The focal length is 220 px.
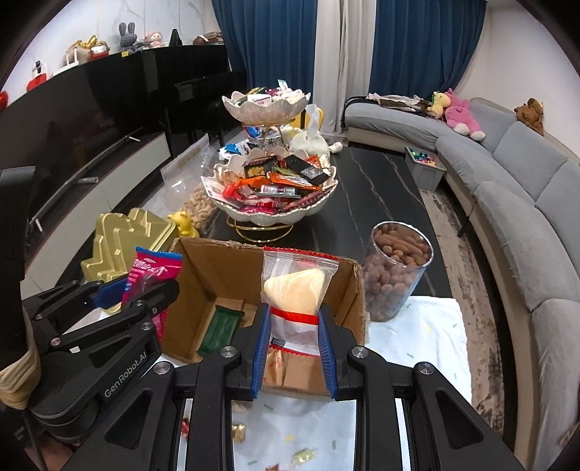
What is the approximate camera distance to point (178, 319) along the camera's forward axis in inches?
10.83

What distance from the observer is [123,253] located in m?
0.272

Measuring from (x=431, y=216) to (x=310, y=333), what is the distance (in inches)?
54.88

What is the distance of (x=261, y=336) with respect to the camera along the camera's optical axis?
3.50 inches

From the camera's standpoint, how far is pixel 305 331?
4.52 inches

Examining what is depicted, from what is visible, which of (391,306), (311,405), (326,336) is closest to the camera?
(326,336)

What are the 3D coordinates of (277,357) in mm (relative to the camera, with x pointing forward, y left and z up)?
(282, 21, -149)

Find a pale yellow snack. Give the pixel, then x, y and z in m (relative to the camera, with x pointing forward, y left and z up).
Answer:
(295,294), at (0.118, -0.001, -0.024)

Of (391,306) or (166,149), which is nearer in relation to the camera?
(391,306)

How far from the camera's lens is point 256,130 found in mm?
749

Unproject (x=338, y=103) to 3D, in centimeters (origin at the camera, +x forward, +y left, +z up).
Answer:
(194.4, -46.6, 153.1)

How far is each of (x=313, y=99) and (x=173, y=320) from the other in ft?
7.905

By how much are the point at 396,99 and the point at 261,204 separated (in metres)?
1.956

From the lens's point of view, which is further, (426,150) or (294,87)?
(294,87)

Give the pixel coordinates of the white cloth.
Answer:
[428, 333]

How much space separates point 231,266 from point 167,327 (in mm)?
122

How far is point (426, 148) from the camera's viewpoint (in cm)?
140.0

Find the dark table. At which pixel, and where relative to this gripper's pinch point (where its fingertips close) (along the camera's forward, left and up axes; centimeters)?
(373,188), offset (50.7, -24.5, 22.1)

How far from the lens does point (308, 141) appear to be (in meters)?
0.649

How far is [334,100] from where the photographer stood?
1.918 meters

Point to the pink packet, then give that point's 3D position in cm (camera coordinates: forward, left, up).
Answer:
(154,275), at (13.7, 10.0, -1.9)

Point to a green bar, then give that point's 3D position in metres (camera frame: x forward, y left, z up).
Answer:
(219, 328), at (0.318, 0.114, -0.123)
